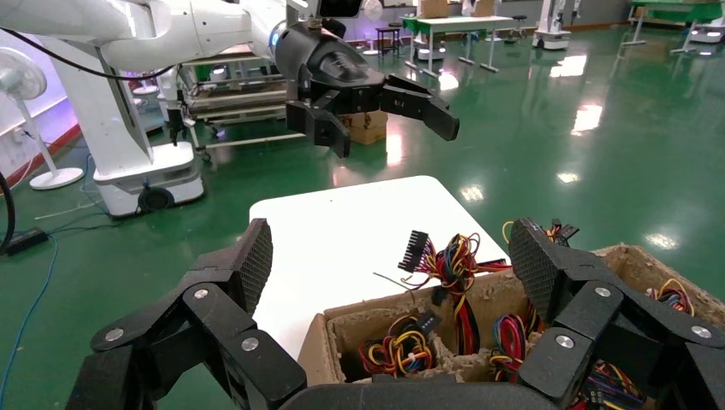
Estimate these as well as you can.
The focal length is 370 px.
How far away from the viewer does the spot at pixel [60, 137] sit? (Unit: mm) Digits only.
3126
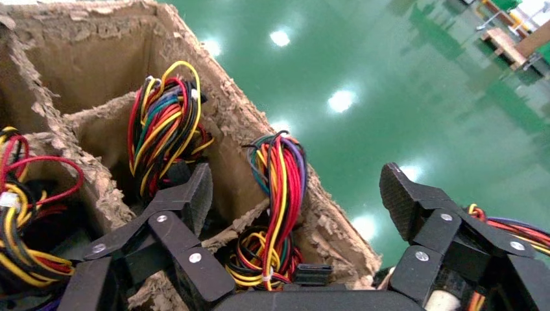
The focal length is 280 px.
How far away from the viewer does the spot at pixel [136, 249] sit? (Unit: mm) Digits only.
93
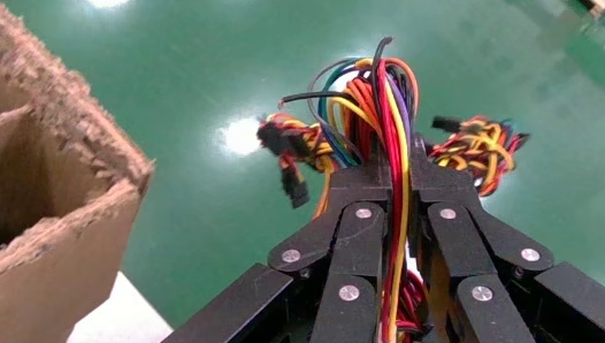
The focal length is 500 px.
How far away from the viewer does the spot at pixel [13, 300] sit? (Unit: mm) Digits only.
271
